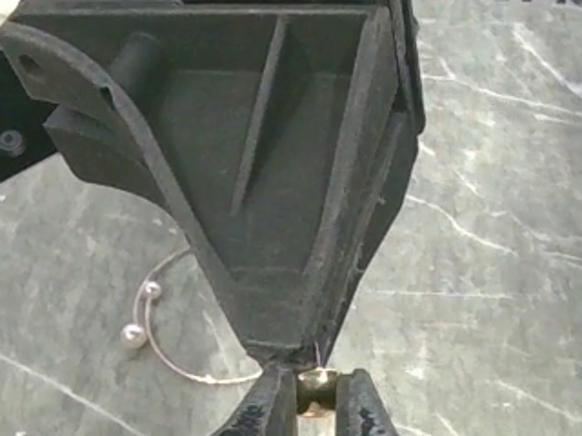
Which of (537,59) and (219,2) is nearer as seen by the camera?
(219,2)

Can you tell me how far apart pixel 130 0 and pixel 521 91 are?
445 mm

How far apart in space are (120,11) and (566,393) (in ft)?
1.079

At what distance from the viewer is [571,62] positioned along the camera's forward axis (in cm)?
60.7

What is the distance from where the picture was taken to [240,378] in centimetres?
44.7

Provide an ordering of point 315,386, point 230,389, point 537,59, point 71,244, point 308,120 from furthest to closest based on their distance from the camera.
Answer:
point 537,59, point 71,244, point 230,389, point 308,120, point 315,386

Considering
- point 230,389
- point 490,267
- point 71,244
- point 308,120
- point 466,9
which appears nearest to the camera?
point 308,120

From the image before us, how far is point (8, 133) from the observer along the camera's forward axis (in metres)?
0.254

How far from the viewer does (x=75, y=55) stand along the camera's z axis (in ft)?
0.637

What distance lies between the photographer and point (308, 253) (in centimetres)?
15.3

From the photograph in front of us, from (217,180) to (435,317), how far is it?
31.5 cm

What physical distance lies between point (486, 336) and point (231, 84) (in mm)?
305

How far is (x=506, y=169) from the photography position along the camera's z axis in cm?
53.7

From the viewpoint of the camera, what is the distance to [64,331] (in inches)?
19.14

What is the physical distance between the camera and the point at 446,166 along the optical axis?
54.5cm

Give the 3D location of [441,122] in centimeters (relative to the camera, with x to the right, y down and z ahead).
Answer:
(11.1, -6.9, 57.5)

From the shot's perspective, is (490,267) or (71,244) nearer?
(490,267)

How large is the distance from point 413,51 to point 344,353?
0.286 metres

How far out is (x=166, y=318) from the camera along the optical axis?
1.584 feet

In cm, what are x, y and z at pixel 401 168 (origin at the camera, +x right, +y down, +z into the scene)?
(2.7, -1.2, 19.3)

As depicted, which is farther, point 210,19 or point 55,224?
point 55,224

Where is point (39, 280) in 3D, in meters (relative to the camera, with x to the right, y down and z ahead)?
(-0.160, 0.041, 0.515)

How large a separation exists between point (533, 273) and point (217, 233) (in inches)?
14.04
